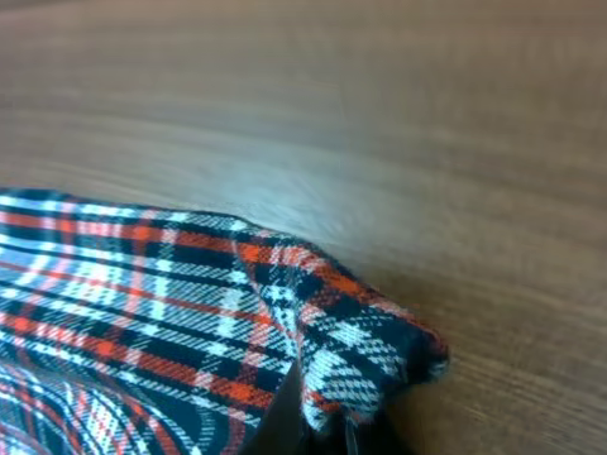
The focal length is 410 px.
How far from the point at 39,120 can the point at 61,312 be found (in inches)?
6.44

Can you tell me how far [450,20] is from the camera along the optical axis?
0.177 metres

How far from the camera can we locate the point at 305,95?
0.688 feet

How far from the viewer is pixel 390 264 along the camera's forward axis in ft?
0.553

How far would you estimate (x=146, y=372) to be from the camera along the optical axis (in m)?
0.223

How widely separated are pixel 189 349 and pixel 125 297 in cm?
6.0

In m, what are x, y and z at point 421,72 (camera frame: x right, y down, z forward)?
(0.053, -0.069, 0.179)

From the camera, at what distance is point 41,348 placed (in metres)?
0.267

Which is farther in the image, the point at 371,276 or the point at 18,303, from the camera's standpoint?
the point at 18,303

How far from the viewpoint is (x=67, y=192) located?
29.6 centimetres

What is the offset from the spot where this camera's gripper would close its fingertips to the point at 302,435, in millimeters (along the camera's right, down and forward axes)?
(-7, -4, -35)

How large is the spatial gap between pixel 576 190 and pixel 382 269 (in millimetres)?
78

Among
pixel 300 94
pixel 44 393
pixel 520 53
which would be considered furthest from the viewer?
pixel 44 393

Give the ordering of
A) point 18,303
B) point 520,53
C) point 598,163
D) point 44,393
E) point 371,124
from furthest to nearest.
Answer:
point 18,303, point 44,393, point 371,124, point 520,53, point 598,163

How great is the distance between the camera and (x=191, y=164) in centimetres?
24.0

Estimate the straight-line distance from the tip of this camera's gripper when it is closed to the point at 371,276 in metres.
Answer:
0.081

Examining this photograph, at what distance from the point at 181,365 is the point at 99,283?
0.088 metres

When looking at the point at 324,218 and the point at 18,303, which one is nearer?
the point at 324,218

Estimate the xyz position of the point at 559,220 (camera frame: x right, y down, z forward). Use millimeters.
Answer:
(92, -2, 140)

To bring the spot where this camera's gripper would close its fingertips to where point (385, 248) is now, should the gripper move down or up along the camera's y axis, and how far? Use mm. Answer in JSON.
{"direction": "up", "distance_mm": 26}

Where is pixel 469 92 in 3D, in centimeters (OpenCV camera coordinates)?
(7.0, -5.6, 16.6)

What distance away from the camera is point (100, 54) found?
31.4cm

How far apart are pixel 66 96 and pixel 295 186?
9.08 inches

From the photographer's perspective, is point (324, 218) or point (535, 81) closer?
point (535, 81)

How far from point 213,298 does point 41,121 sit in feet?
0.762

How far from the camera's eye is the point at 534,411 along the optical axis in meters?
0.132

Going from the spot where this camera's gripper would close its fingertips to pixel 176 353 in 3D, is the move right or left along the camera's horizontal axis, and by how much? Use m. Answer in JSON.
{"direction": "left", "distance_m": 0.073}
